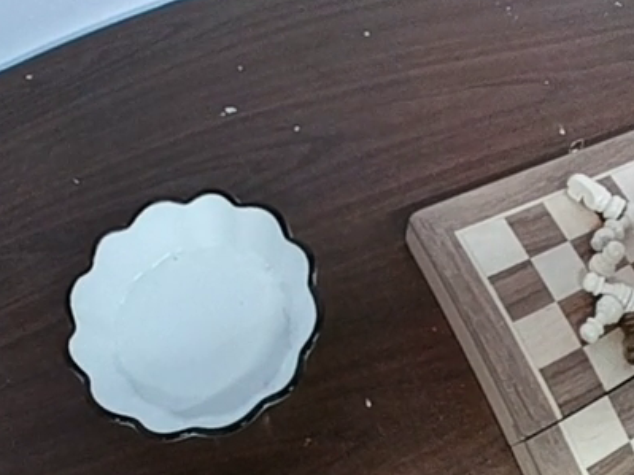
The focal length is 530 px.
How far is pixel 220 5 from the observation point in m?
0.470

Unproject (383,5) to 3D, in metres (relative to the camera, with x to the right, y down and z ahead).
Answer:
(0.063, -0.212, 0.458)

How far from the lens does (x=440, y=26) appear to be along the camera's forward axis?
17.31 inches

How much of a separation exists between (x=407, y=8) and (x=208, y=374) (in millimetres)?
360

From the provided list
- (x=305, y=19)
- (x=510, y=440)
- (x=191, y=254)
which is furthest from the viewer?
(x=305, y=19)

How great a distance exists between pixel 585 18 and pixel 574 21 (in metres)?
0.017

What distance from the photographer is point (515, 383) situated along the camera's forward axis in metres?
0.258

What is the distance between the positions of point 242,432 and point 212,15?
0.369 metres

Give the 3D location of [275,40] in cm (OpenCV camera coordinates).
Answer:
(-3.3, -16.8, 43.6)

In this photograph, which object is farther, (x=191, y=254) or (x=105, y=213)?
(x=105, y=213)

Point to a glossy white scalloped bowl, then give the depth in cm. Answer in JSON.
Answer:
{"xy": [96, 355], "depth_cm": 27.3}

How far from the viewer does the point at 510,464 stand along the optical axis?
0.853 ft

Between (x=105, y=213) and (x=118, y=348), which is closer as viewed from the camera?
(x=118, y=348)

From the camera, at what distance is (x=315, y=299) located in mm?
268

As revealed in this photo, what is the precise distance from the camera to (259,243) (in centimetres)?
30.3

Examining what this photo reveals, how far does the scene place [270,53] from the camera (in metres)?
0.428

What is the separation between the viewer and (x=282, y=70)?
16.37 inches

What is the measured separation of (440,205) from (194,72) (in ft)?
0.771
